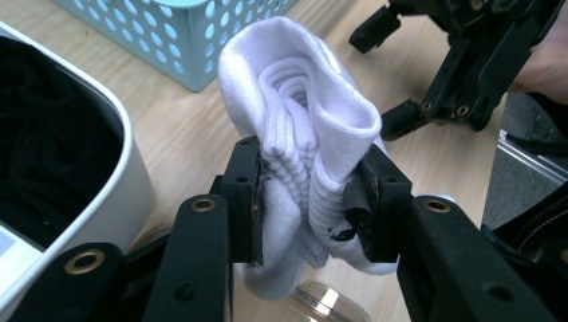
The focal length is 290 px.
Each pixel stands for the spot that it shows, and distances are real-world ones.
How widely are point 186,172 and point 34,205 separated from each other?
0.277 feet

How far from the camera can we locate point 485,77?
158 millimetres

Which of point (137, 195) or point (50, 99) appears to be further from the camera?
point (137, 195)

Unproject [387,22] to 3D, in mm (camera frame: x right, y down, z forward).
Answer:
(87, -116, 242)

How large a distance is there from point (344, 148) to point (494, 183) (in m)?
1.208

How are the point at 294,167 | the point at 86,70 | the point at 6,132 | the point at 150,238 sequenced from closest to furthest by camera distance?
the point at 294,167, the point at 6,132, the point at 150,238, the point at 86,70

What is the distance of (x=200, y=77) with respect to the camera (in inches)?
8.02

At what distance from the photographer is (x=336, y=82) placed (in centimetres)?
8.4

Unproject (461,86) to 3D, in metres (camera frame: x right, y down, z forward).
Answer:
(0.105, -0.044, 0.171)

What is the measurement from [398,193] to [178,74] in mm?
186

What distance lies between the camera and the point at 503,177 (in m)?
1.053

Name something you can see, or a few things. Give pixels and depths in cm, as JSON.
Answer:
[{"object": "rolled white sock", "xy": [304, 126], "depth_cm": 8.9}]

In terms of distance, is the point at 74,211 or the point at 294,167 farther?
the point at 74,211

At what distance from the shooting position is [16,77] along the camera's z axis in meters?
0.113

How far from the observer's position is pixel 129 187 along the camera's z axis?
122mm

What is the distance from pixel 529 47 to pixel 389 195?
160mm

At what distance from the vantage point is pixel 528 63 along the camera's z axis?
180mm

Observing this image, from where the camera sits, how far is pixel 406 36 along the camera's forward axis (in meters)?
0.300
